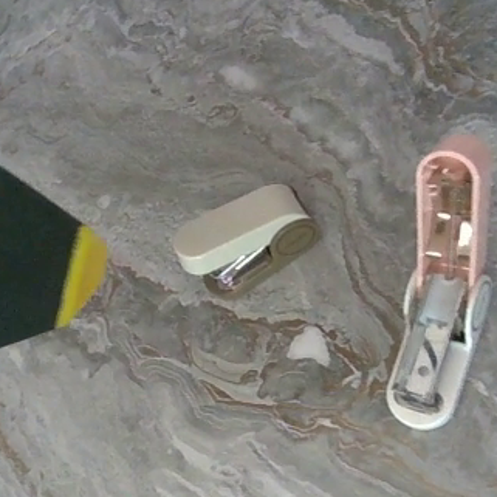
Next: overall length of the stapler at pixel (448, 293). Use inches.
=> 4.5 inches
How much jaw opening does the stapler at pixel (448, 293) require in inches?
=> 1.2 inches
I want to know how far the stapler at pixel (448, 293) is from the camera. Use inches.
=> 9.4 inches
